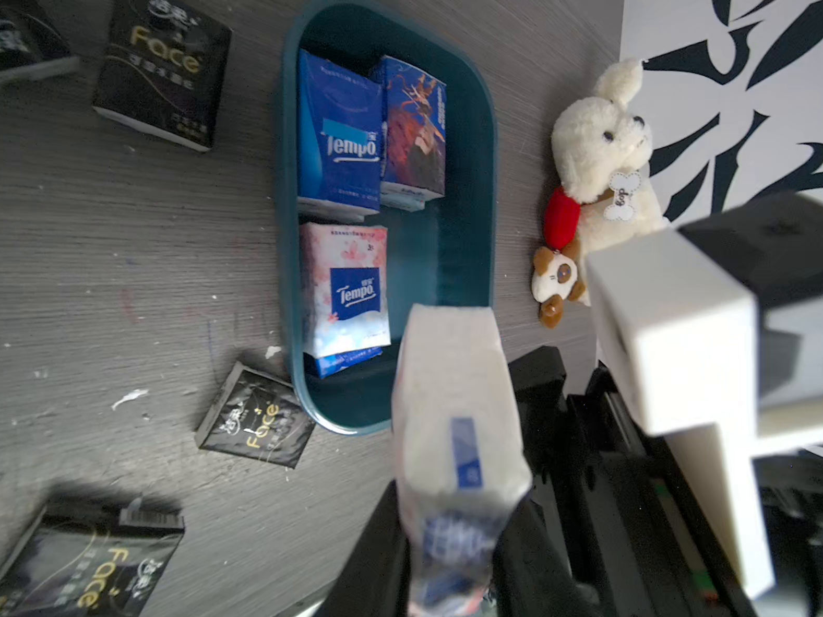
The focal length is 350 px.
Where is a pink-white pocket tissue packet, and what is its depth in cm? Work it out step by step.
Location: (341, 251)
Edges: (343, 225), (347, 351)
Size in the image = sqrt((347 - 343)^2 + (351 - 225)^2) = 126 px
True size ≈ 7.2 cm
Distance from the camera = focal length * true size / size in the image = 350 * 7.2 / 126 = 20.0 cm
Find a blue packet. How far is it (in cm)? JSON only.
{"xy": [338, 96], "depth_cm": 19.7}
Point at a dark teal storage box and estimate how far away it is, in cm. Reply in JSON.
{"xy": [442, 240], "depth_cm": 32.0}
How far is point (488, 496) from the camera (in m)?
0.060
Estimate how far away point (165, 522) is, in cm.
20.2
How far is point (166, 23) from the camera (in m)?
0.173
